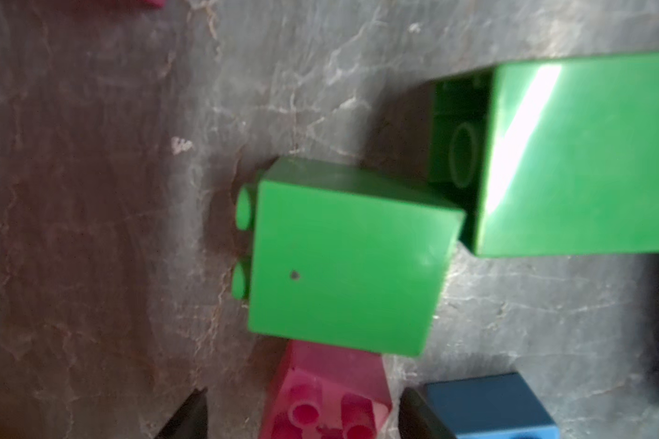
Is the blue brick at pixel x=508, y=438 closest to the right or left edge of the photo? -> right
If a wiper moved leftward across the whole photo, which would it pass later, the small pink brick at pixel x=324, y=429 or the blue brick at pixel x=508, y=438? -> the small pink brick
